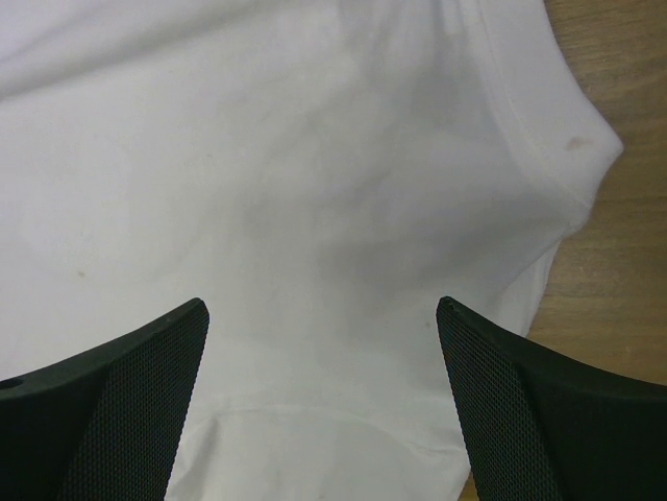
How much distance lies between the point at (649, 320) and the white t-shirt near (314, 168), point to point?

Best guess: 0.163 m.

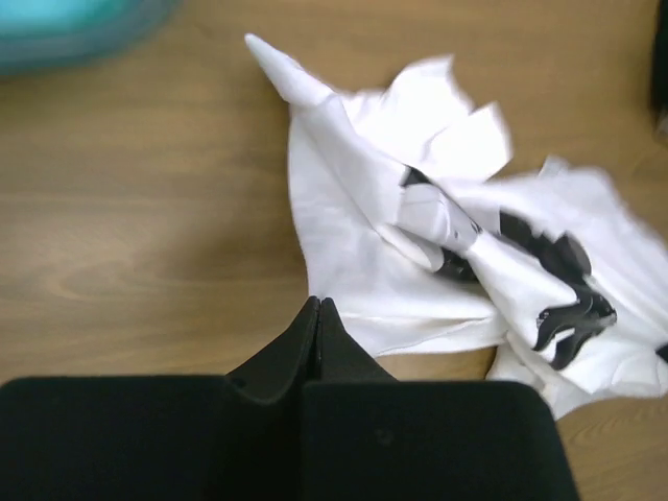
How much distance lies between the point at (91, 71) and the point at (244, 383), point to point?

Best guess: 0.282 m.

